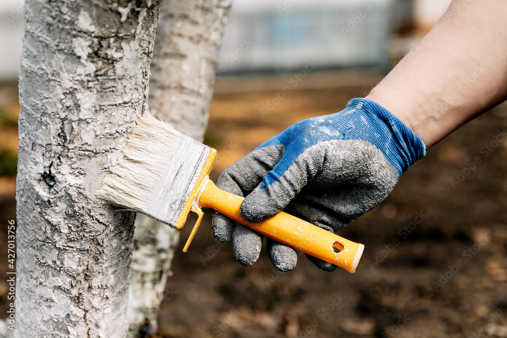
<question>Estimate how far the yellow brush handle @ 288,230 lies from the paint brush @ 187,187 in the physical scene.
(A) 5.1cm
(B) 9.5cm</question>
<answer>(B)</answer>
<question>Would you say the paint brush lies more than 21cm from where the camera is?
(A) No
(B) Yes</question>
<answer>(B)</answer>
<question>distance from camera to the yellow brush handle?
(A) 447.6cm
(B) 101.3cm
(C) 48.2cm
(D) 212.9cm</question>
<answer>(C)</answer>
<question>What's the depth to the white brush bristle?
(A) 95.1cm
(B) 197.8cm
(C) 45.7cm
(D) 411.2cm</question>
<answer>(C)</answer>
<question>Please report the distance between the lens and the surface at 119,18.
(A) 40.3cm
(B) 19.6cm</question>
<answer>(A)</answer>
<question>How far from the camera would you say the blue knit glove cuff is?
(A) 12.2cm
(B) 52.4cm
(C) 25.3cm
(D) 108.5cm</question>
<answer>(B)</answer>
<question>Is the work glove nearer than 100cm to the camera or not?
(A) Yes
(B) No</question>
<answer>(A)</answer>
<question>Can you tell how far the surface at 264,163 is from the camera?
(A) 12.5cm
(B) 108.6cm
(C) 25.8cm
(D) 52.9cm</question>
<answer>(D)</answer>
